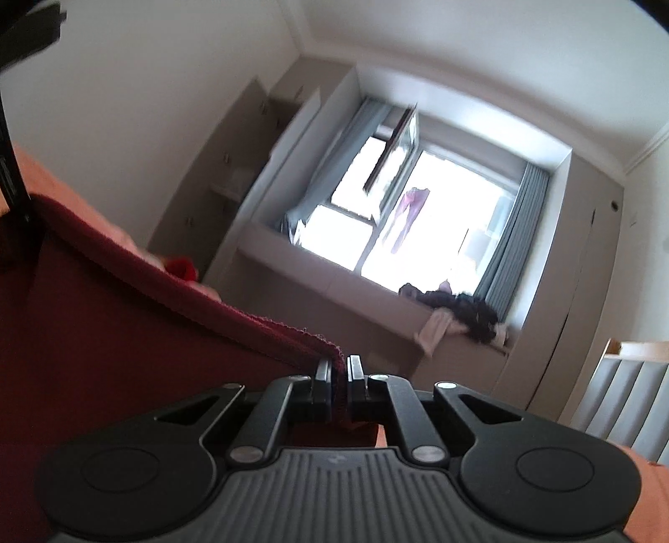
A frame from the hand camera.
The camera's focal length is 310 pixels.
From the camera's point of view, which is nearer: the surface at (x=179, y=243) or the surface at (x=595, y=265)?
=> The surface at (x=595, y=265)
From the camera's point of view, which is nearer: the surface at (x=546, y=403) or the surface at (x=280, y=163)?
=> The surface at (x=546, y=403)
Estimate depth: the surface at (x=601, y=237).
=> Approximately 1.52 metres
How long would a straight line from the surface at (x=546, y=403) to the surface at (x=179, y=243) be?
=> Approximately 2.72 metres
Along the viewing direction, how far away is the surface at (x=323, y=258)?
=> Approximately 1.84 metres
